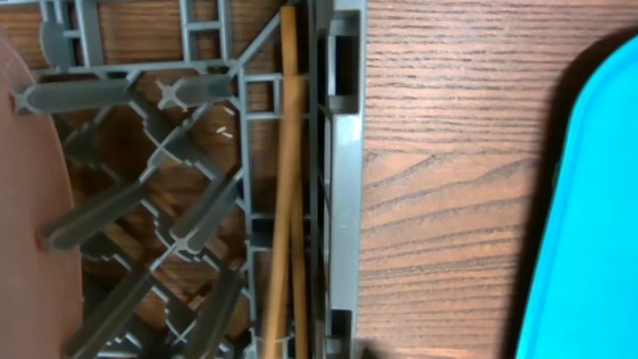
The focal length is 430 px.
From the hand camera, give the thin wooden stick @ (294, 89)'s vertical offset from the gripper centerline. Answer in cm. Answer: 3.2 centimetres up
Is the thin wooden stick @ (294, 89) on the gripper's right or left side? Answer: right
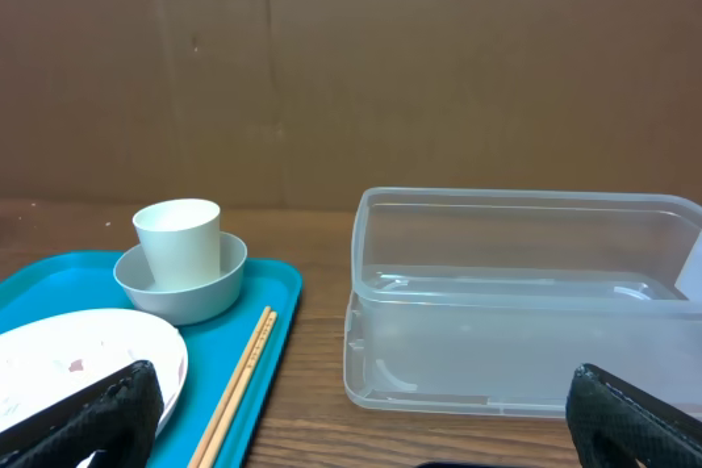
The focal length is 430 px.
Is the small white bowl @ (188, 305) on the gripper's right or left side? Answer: left
